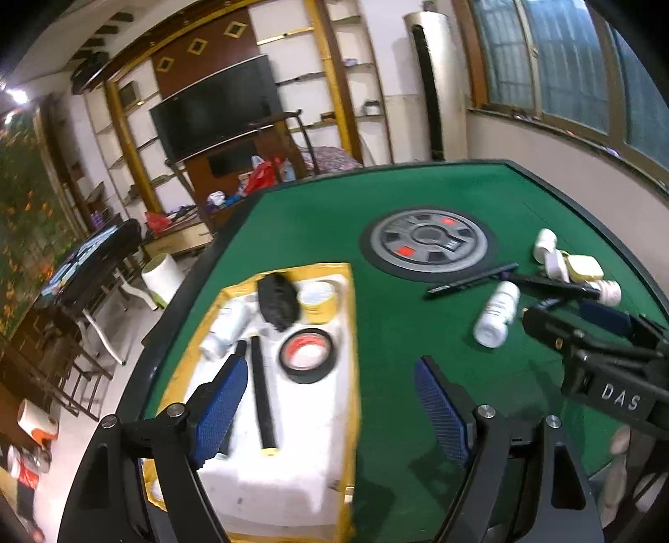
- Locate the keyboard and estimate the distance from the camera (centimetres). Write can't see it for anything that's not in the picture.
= can't see it
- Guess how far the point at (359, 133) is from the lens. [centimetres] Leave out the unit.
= 199.0
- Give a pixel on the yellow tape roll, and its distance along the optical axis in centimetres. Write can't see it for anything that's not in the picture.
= (317, 301), 27.9 centimeters
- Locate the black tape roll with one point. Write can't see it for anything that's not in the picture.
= (307, 355)
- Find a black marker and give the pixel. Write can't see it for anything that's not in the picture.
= (263, 401)
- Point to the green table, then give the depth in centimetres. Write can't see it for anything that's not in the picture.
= (401, 309), 29.1 centimeters
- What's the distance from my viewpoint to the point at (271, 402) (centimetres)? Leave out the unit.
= 22.8
